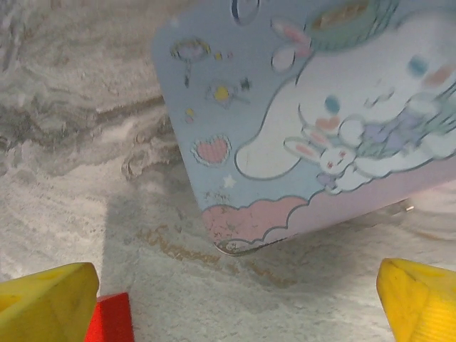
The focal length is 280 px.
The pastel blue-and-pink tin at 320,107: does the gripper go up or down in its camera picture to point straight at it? Up.
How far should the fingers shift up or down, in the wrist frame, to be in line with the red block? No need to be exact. Down: 11 centimetres.
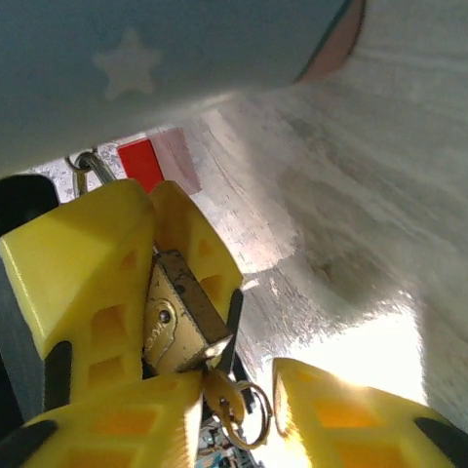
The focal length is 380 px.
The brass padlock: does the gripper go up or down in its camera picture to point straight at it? Up.
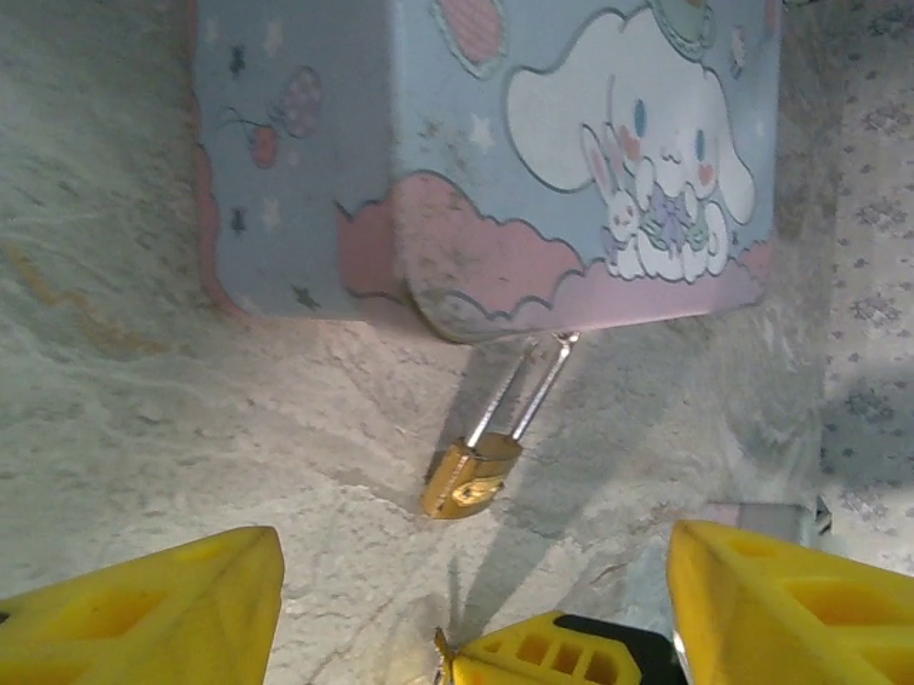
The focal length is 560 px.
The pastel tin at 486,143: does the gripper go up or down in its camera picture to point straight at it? Up.
